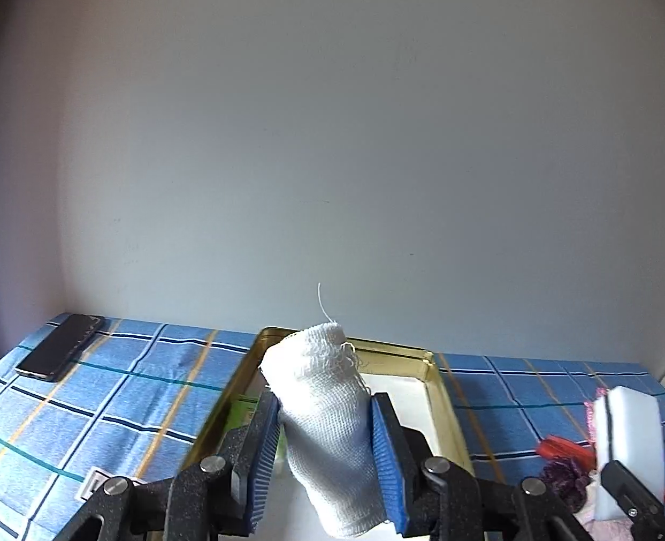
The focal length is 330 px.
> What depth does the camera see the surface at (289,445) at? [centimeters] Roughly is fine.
It's about 10cm away.
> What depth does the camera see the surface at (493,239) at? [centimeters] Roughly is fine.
It's about 41cm away.
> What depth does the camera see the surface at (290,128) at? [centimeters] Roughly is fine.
It's about 36cm away.
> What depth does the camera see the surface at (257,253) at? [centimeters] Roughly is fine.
It's about 41cm away.
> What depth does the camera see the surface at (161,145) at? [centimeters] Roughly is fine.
It's about 36cm away.
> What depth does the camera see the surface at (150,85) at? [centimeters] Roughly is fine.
It's about 34cm away.
